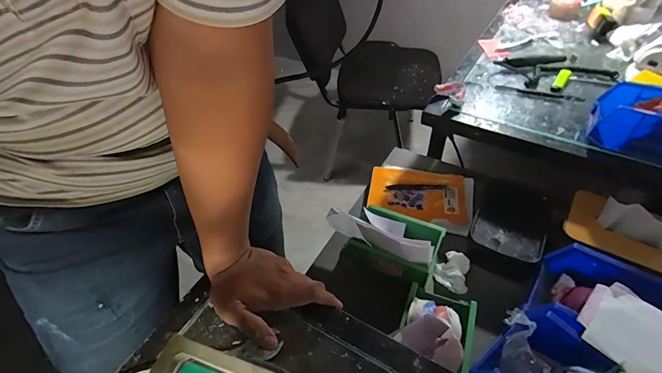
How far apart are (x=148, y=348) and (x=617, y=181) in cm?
75.4

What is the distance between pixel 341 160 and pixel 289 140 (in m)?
1.192

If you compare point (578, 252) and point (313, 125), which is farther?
point (313, 125)

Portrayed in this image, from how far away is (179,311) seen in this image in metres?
0.436

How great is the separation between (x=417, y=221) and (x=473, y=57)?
1.541 ft

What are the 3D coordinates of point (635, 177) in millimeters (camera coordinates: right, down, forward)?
(513, -16, 589)

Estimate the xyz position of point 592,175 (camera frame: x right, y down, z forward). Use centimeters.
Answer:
(45.8, -2.0, 61.2)

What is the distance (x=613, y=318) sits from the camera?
0.461 metres

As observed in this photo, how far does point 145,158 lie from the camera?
0.393 metres

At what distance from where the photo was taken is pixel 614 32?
80.6 cm

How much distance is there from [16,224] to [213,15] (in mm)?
357

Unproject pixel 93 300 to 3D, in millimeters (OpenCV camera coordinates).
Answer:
(-312, 149, 460)

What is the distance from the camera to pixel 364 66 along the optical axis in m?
1.385

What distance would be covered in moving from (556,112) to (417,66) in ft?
2.628

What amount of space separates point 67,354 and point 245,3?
0.524 metres

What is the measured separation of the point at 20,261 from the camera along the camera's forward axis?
0.422 metres

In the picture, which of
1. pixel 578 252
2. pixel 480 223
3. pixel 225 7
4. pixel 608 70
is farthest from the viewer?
pixel 608 70

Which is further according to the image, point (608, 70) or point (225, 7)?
point (608, 70)

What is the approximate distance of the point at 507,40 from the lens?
2.951 feet

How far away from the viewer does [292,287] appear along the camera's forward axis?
0.423 metres

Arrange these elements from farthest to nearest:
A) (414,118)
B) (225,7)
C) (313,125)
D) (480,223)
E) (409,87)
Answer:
(414,118)
(313,125)
(409,87)
(480,223)
(225,7)

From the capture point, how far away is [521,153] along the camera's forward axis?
659mm

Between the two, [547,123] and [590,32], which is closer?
[547,123]
